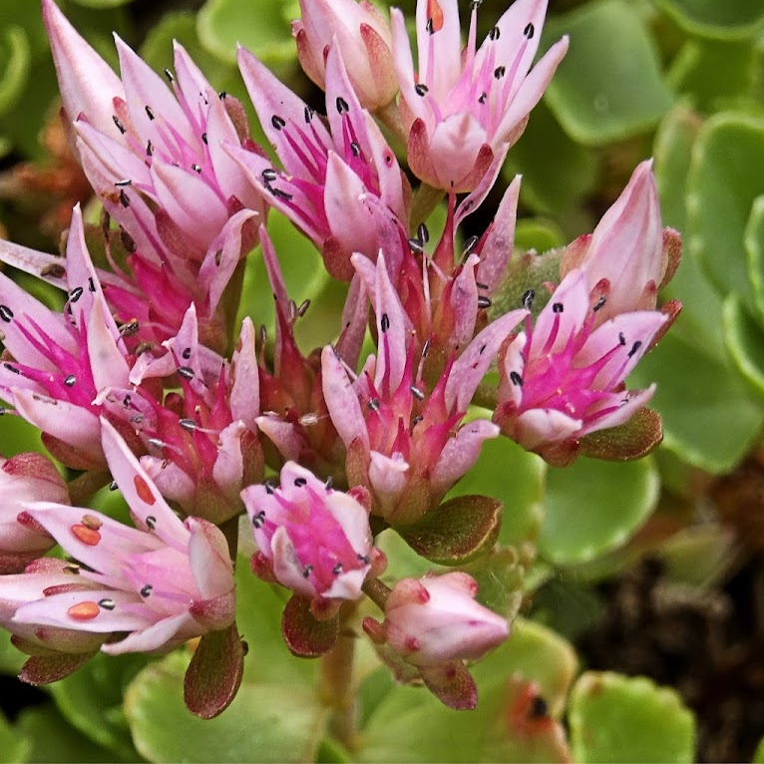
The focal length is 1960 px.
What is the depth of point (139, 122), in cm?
11.2
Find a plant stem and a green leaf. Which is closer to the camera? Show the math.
Plant stem: pixel (341, 680), depth: about 12.5 cm
Green leaf: pixel (735, 188), depth: about 14.8 cm
Compare the depths: 12.5 < 14.8
Closer: plant stem
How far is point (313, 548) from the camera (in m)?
0.103
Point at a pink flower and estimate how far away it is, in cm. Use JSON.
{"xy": [162, 175], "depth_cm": 10.9}
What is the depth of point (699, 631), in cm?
17.4
